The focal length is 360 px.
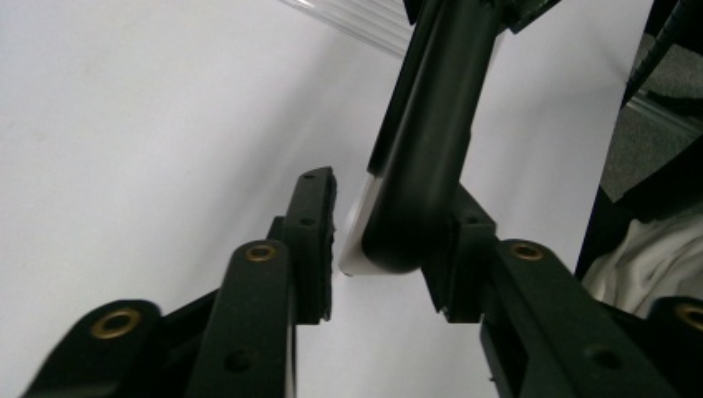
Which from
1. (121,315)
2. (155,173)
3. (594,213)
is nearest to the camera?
(121,315)

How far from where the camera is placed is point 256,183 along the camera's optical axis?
0.783ft

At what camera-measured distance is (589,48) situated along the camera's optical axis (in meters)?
0.31

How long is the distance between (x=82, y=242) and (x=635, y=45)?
460mm

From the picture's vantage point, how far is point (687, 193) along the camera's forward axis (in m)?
0.39

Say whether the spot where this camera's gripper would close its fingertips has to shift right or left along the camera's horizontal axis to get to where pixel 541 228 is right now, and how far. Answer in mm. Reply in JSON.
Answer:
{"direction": "right", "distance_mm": 125}

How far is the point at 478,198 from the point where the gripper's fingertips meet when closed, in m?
0.17

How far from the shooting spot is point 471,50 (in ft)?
0.25

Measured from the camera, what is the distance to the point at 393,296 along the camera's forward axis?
0.749 ft

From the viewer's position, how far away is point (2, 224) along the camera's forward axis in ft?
0.69

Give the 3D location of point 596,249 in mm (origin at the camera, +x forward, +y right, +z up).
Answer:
(342, 234, -48)

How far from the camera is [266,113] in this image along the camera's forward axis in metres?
0.26

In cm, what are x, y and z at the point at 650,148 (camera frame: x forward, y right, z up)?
(110.4, 92.5, 15.8)

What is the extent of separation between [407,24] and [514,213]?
0.17 metres

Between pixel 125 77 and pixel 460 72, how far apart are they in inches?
10.10

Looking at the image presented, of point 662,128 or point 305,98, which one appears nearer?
point 305,98

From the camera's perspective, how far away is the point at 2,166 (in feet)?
0.73

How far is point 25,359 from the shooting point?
19.4cm

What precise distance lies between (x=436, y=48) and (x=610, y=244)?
362 millimetres

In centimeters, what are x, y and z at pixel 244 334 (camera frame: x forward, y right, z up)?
(5.4, -1.6, -2.0)

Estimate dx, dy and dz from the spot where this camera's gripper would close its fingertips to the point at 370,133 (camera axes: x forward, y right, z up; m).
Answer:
(0.149, 0.004, 0.049)

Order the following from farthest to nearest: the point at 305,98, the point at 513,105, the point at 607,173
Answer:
the point at 607,173, the point at 513,105, the point at 305,98

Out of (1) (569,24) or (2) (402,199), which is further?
(1) (569,24)

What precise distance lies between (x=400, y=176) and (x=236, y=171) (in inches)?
7.24

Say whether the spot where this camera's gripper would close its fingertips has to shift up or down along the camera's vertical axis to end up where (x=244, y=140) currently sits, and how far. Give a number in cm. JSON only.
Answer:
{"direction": "up", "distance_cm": 4.3}

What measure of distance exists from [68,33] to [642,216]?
59.6cm

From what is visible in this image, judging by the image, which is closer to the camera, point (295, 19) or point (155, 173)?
point (155, 173)
